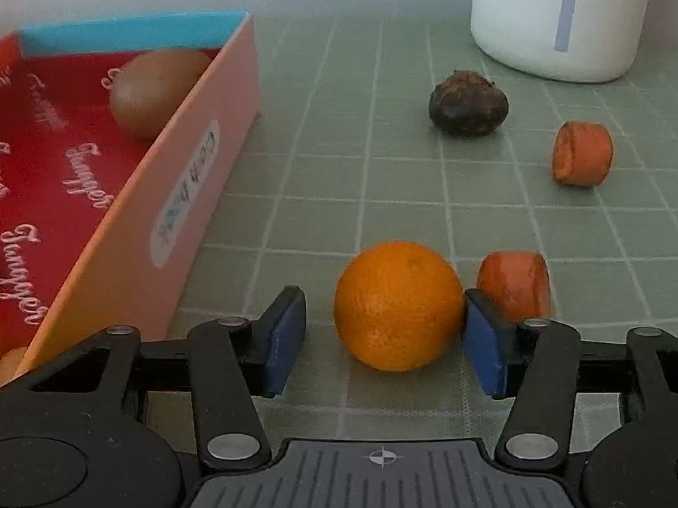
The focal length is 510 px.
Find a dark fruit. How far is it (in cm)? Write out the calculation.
Location: (468, 105)
Edges: (440, 83), (494, 130)
Apparent span = √((494 - 440)² + (130 - 83)²) = 72 px
Physical span ≈ 3.8 cm
Depth = focal length × physical span / apparent span = 510 × 3.8 / 72 = 26.9 cm
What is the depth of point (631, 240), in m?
0.203
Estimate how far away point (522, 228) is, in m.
0.209
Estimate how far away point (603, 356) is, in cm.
9.1
